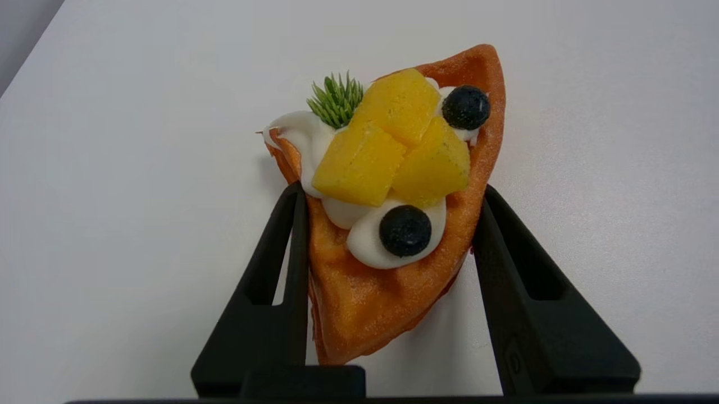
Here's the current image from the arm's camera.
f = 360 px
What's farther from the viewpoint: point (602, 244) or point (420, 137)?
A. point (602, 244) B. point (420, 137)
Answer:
A
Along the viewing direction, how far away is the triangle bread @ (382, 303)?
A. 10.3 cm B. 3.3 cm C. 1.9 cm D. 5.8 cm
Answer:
A
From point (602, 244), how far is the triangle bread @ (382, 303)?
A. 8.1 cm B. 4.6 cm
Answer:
A
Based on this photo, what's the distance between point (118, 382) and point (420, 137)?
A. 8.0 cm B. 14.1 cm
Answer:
B
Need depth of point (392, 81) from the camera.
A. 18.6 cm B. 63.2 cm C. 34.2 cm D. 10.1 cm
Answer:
D
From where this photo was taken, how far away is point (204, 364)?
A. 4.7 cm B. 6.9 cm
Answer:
B
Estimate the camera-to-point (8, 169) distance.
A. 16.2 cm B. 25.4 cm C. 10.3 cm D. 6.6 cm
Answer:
A
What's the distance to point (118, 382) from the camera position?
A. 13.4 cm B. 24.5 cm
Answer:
A
